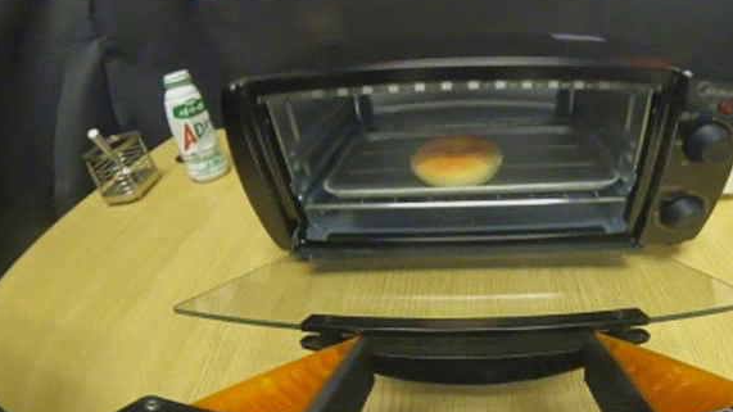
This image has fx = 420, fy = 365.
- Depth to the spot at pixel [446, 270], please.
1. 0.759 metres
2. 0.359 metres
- 2
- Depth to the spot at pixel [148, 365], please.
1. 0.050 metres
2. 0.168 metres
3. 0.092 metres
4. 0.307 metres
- 4
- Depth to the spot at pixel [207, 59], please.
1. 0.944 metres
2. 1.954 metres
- 1
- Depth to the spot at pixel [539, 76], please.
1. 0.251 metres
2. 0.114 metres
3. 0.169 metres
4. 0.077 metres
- 1
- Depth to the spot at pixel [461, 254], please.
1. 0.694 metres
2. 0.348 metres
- 2
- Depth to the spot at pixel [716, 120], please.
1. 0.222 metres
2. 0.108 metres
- 1
